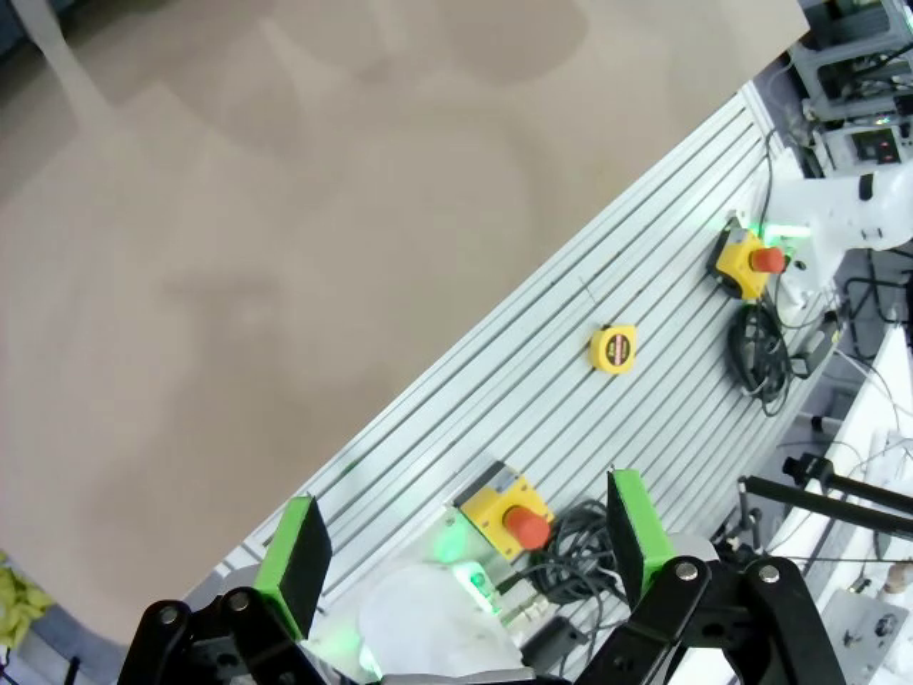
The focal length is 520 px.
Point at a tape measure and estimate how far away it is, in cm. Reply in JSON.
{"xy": [614, 343], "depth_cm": 61.4}
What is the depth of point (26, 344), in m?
0.274
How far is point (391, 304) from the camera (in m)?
0.381
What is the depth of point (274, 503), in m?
0.360
